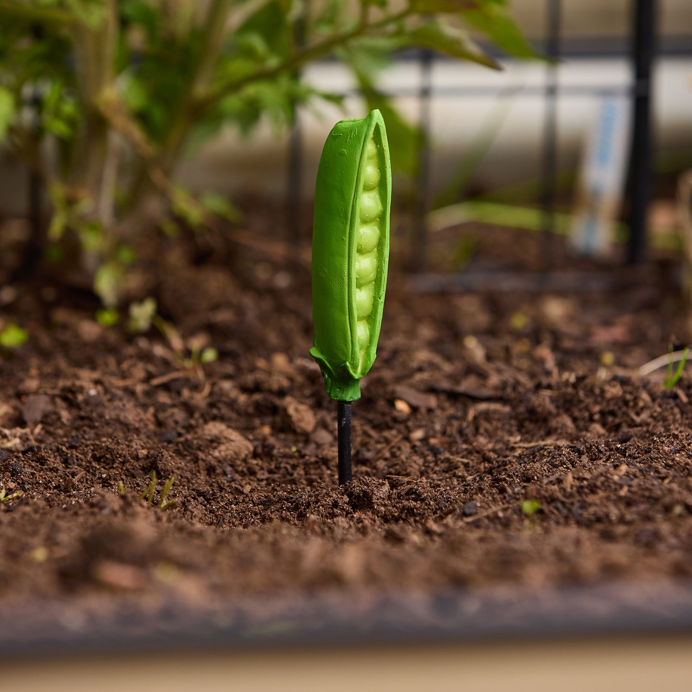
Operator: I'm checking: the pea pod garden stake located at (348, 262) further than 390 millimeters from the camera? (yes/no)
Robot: No.
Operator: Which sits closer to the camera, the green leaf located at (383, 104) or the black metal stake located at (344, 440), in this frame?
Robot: The black metal stake.
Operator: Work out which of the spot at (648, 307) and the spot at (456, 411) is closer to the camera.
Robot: The spot at (456, 411).
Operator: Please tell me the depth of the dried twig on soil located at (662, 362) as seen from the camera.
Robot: Approximately 399 millimeters.
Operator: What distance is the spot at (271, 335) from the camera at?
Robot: Approximately 428 millimeters.
